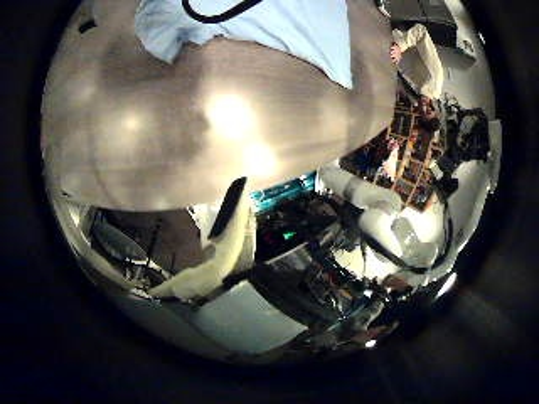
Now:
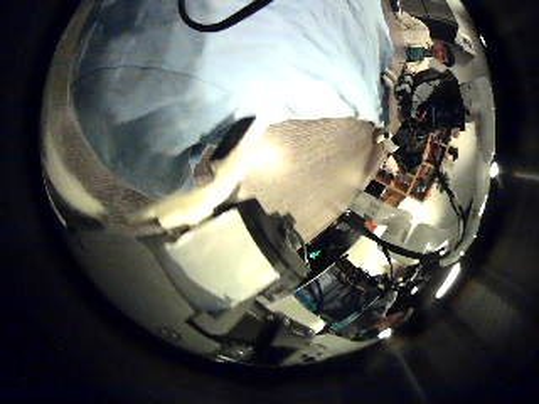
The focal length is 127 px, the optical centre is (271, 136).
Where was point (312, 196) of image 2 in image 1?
[253, 108]
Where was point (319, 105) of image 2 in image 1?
[246, 34]
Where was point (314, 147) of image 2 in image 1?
[248, 61]
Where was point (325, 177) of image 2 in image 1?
[265, 95]
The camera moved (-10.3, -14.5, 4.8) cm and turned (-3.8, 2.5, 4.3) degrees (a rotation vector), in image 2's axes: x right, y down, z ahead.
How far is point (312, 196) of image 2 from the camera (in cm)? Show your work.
Match in image 1: (253, 108)
Lens distortion: small
With the camera's turn undone = (253, 108) rotated by (3.8, -2.5, -4.3) degrees = (245, 100)
Disparity in y = 100 − 196 = -96 px
Pixels from centre = 100 − 136 = -36 px
Depth = (focal length × move down − pixels from centre × move ahead) / disparity = (127 × (-14.5) − (-36) × 4.8) / (-96) = (-1841.5 − (-172.8)) / (-96) = -1668.7 / (-96) = 17.4 cm
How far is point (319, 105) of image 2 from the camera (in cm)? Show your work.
Match in image 1: (246, 34)
Lens distortion: too large to triangulate
Estimated depth ≈ 10.8 cm
